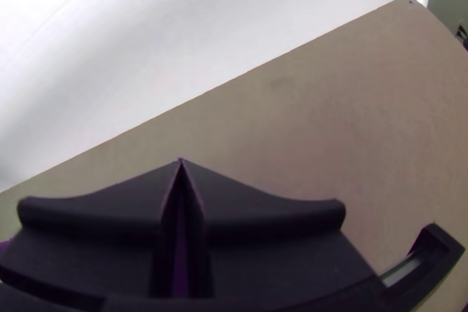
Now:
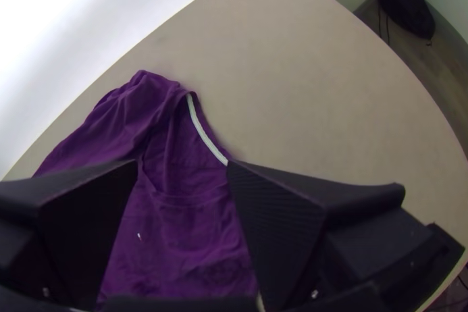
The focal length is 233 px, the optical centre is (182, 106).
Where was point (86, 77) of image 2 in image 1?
[140, 103]
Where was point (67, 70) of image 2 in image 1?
[113, 89]
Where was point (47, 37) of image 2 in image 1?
[91, 33]
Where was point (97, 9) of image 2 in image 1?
[182, 6]
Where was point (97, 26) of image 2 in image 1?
[175, 33]
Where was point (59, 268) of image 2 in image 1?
on the gripper
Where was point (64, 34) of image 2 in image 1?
[119, 34]
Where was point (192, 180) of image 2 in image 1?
out of view
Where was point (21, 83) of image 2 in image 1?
[42, 92]
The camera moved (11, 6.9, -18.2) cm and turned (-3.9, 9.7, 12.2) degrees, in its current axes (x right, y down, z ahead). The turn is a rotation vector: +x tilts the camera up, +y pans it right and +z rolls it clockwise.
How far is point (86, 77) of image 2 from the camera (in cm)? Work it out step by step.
Same point in image 1: (140, 103)
Lens distortion: too large to triangulate
Depth by eye ≈ 57.3 cm
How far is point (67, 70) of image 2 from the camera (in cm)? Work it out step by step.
Same point in image 1: (113, 89)
Lens distortion: too large to triangulate
Depth by eye ≈ 52.9 cm
